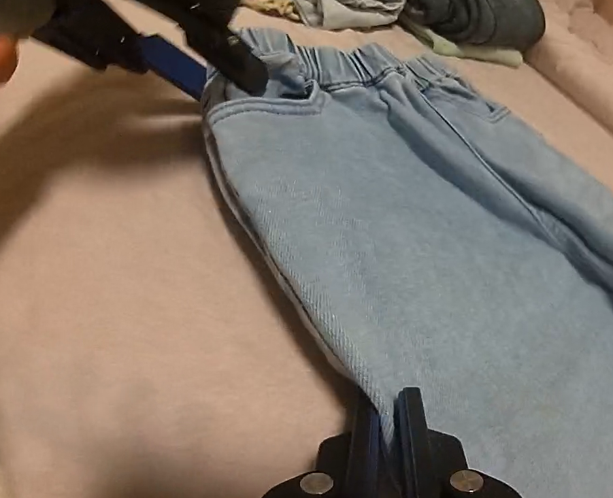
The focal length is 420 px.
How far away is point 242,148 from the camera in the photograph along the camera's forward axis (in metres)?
0.18

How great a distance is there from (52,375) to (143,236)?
2.52 inches

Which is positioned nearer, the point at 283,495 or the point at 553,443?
the point at 283,495

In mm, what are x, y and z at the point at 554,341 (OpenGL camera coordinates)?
(105, -38, -153)

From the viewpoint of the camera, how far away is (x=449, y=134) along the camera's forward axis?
0.23 meters

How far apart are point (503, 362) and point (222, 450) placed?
0.10 metres

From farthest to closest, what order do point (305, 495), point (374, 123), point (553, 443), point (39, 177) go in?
point (374, 123)
point (39, 177)
point (553, 443)
point (305, 495)

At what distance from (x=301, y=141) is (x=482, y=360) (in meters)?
0.13

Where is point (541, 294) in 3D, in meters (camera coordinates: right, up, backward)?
(0.108, -0.020, -0.172)

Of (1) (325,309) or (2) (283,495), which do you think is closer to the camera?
(2) (283,495)

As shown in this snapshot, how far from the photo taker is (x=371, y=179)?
0.19 metres

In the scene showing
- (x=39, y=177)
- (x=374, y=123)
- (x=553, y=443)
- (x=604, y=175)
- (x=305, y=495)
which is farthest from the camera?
(x=604, y=175)

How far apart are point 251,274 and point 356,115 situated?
0.12m

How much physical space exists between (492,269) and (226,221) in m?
0.12

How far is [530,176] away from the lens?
21.0 cm

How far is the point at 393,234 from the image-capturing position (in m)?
0.17

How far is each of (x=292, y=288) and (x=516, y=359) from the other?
0.09 m

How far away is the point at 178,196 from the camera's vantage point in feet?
0.57

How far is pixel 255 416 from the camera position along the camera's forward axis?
0.12 metres

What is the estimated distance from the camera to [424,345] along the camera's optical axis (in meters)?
0.14

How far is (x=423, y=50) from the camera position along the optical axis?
0.39 m

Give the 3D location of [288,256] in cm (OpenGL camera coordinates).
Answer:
(-0.6, -0.2, -14.7)

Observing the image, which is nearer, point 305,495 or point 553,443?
point 305,495
